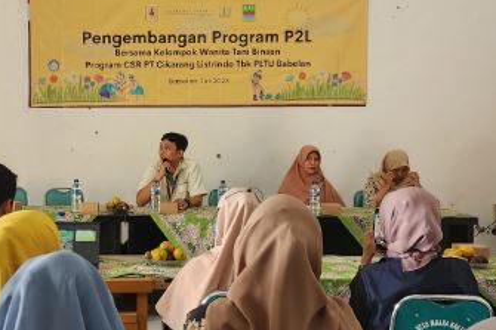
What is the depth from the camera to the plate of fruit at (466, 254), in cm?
397.7
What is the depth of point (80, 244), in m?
3.699
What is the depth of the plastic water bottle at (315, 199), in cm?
587.9
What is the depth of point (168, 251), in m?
4.008
